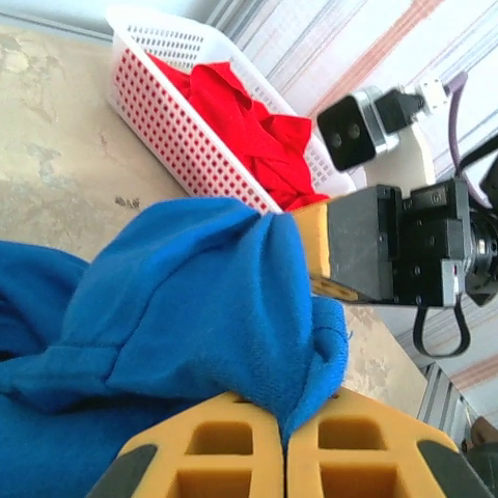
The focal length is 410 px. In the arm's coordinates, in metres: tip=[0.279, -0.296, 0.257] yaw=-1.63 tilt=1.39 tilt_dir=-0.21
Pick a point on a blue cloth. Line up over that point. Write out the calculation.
Blue cloth: at (75, 353)
Going straight down, the gripper lands at: (283, 393)
Offset right in the image ~ -0.038 m
Offset up in the image ~ 0.021 m
Image right, in the arm's axes = (cos(yaw), sin(yaw)) = (cos(-1.63), sin(-1.63)) = (-0.059, -0.998)
Image up, in the arm's axes = (-sin(yaw), cos(yaw)) = (0.998, -0.059)
Move = offset right * image right + offset up * image up = -0.038 * (-0.059, -0.998) + 0.021 * (0.998, -0.059) = (0.023, 0.037) m
New position = tip + move = (0.279, -0.296) + (0.023, 0.037) = (0.302, -0.259) m
Length of the move = sqrt(0.023**2 + 0.037**2) = 0.044 m
Lined up already (within 0.02 m)? 0.044 >= 0.02, so no
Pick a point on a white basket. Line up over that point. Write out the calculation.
White basket: at (146, 101)
Going straight down, the gripper lands at: (283, 393)
Offset right in the image ~ -0.070 m
Offset up in the image ~ 0.413 m
Image right, in the arm's axes = (cos(yaw), sin(yaw)) = (cos(-1.63), sin(-1.63)) = (-0.059, -0.998)
Image up, in the arm's axes = (-sin(yaw), cos(yaw)) = (0.998, -0.059)
Move = offset right * image right + offset up * image up = -0.070 * (-0.059, -0.998) + 0.413 * (0.998, -0.059) = (0.416, 0.045) m
New position = tip + move = (0.279, -0.296) + (0.416, 0.045) = (0.695, -0.251) m
Length of the move = sqrt(0.416**2 + 0.045**2) = 0.418 m
Lined up already (within 0.02 m)? 0.418 >= 0.02, so no
